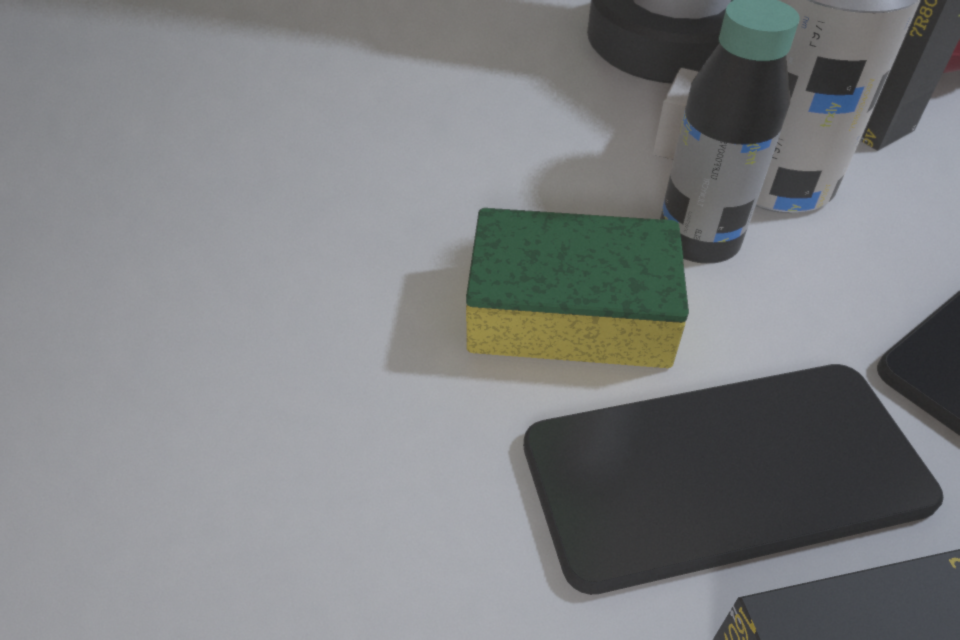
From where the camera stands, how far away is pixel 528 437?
0.329 meters

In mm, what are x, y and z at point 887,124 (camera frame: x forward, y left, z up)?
(463, -237, 114)

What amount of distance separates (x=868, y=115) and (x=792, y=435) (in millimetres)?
178

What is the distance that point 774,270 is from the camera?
0.408 metres

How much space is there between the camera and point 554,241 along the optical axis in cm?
36.5

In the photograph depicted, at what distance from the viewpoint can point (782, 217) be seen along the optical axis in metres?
0.436

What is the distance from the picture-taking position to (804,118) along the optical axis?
39.0 centimetres

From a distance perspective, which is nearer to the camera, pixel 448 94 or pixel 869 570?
pixel 869 570

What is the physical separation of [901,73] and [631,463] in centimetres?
28.8

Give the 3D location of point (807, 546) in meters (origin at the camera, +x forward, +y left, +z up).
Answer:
(0.306, -0.126, -0.087)

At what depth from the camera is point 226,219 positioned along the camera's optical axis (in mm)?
430

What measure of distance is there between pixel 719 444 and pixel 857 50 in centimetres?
19.1

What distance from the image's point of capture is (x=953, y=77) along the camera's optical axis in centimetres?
53.3

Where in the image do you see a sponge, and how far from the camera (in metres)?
(576, 288), 0.345 metres

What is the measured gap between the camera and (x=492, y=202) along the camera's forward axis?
0.442 meters

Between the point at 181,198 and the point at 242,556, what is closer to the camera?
the point at 242,556

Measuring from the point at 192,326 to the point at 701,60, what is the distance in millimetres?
350

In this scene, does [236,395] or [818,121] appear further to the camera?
[818,121]
